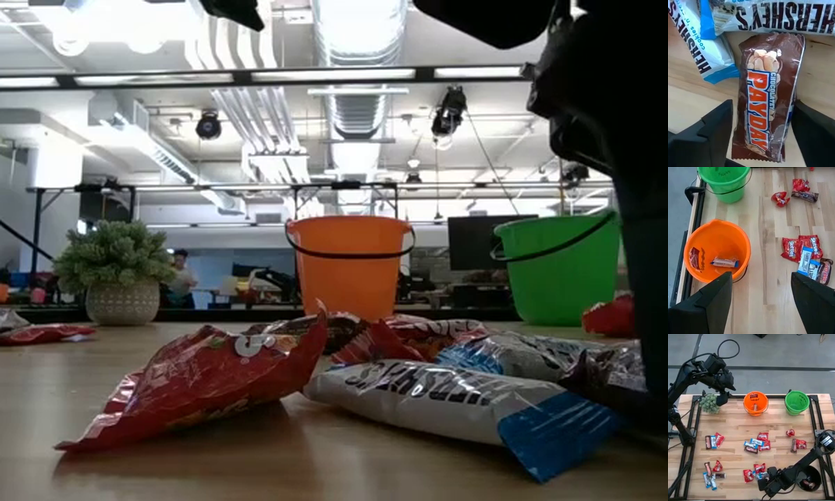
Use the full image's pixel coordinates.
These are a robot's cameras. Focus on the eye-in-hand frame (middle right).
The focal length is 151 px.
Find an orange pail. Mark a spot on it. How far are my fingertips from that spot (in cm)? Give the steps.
Where the fingertips would meet: pixel (762, 278), depth ≈ 11.0 cm
Orange pail: pixel (717, 250), depth ≈ 49.1 cm
Ahead = object depth − fingertip depth = 49.1 − 11.0 = 38.1 cm
Right of the fingertips ≈ -11.0 cm
Down from the fingertips ≈ -2.3 cm
Total distance = √(ahead² + right² + down²) = √(38.1² + (-11.0)² + (-2.3)²) = 39.7 cm
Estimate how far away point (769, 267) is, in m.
0.491
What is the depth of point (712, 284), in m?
0.083
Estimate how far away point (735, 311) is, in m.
0.452
